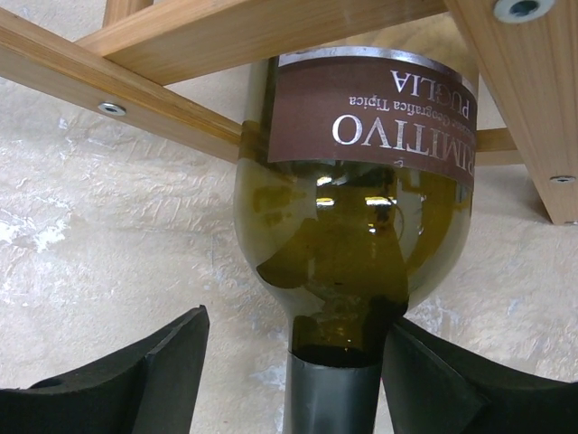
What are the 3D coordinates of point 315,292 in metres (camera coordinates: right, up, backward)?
(0.007, -0.021, -0.107)

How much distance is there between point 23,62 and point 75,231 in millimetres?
114

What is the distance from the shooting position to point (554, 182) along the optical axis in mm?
138

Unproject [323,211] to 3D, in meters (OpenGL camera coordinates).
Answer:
(0.009, 0.001, -0.100)

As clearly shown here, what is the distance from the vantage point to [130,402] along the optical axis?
0.071m

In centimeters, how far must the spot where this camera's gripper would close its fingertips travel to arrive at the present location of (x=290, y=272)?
4.4

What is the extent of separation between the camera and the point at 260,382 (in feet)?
0.639

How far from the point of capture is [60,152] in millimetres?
193

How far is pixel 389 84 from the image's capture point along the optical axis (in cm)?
9.5

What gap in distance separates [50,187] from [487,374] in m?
0.198

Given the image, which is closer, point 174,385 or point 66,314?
point 174,385

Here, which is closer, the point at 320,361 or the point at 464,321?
the point at 320,361

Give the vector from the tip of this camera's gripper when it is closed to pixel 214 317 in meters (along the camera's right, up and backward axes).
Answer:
(-0.037, -0.012, -0.049)

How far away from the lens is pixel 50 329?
183 mm

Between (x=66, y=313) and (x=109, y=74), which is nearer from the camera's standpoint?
(x=109, y=74)

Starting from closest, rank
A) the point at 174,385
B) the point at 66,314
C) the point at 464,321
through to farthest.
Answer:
1. the point at 174,385
2. the point at 66,314
3. the point at 464,321

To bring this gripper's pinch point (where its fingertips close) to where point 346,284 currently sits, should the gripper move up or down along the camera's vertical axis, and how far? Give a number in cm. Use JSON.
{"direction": "up", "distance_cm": 2.0}

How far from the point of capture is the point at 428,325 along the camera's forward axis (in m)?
0.212

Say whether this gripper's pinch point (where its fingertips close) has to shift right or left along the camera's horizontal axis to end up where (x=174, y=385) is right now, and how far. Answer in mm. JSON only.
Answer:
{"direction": "left", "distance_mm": 28}

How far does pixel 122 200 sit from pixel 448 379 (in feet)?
0.558

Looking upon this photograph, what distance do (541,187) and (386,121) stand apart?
0.298 feet

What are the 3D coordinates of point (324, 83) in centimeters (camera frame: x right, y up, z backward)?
(0.9, 3.3, -9.7)

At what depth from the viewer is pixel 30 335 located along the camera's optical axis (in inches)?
7.16

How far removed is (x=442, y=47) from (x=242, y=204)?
6.9 centimetres

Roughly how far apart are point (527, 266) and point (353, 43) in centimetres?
19.2

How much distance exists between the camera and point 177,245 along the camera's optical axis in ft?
0.644

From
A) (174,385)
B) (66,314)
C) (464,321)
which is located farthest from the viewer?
(464,321)
